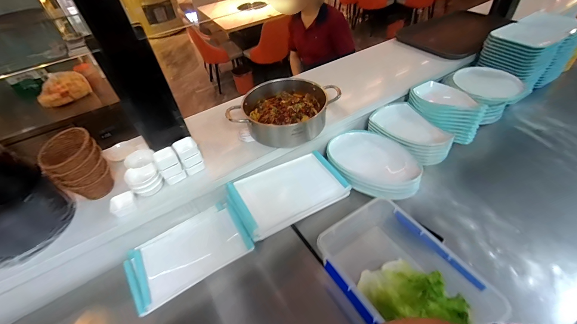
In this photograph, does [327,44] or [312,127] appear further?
[327,44]

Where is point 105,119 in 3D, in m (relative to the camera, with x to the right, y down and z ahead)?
(-1.471, -0.343, 2.176)

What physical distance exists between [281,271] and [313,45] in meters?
1.318

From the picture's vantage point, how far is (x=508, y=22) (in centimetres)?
143.7

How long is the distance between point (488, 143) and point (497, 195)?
22.1cm

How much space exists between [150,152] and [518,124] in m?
1.430

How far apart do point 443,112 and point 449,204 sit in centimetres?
37.4

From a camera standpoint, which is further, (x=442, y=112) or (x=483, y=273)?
(x=442, y=112)

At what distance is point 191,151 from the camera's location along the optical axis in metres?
0.809

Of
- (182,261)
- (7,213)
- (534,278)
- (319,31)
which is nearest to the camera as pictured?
(7,213)

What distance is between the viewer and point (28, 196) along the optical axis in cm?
68.6

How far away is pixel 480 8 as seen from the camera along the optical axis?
5.408ft

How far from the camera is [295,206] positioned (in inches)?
42.15

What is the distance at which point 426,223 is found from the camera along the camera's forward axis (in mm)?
850

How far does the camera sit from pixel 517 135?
1115 millimetres

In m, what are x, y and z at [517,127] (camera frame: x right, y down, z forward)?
(0.956, -0.146, 1.134)

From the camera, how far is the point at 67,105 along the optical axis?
6.911 feet

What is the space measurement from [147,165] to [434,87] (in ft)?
3.604

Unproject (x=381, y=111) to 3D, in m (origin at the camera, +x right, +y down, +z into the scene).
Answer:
(0.401, -0.218, 1.166)

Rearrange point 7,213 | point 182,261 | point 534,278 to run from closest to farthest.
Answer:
1. point 7,213
2. point 534,278
3. point 182,261

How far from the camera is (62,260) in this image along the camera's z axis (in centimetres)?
71.0

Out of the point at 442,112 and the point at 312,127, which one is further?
the point at 442,112

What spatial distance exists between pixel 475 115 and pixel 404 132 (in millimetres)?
252
